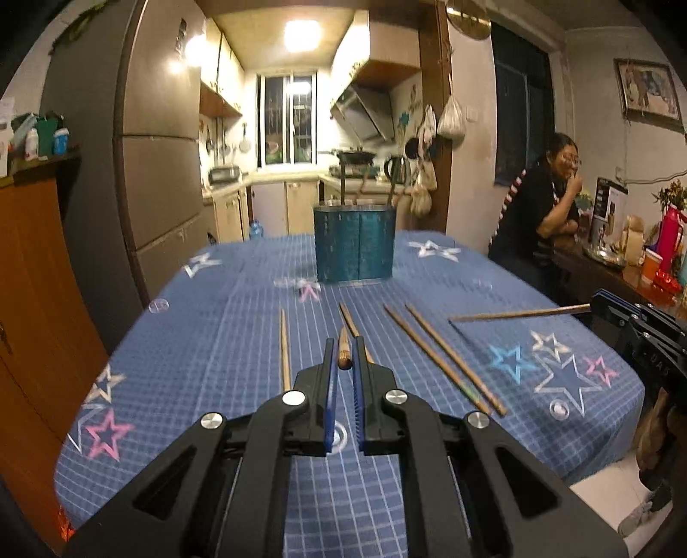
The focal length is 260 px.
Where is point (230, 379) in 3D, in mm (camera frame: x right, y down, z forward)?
(-130, 108, 266)

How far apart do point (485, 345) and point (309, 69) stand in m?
3.716

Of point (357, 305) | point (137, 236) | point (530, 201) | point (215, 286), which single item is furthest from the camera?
point (530, 201)

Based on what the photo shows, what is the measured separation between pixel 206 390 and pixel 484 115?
5.896 feet

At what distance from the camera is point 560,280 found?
85.9 centimetres

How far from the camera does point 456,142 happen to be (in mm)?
1250

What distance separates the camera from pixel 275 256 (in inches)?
24.26

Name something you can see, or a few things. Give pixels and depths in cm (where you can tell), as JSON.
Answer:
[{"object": "chopstick", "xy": [345, 353]}, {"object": "blue star tablecloth", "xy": [206, 344], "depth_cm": 31.9}, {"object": "cluttered side table", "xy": [618, 274]}, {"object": "blue utensil holder", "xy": [355, 244], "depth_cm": 45.6}]

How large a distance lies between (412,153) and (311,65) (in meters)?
2.457

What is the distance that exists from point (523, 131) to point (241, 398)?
7.164 feet

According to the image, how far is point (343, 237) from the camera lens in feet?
1.464

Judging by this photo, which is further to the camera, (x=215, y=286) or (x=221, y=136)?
(x=221, y=136)

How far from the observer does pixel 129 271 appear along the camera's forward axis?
60.8cm

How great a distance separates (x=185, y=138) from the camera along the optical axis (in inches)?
31.41

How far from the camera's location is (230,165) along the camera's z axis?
2650 millimetres

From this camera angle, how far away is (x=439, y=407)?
0.759 feet

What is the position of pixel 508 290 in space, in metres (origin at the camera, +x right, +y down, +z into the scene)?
(0.323, 0.014, 0.451)

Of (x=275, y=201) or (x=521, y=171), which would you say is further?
(x=275, y=201)
